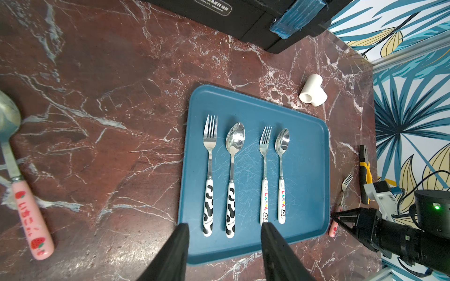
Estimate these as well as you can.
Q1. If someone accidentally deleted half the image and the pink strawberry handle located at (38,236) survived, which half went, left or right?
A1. right

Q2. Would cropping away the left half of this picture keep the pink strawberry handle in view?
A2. no

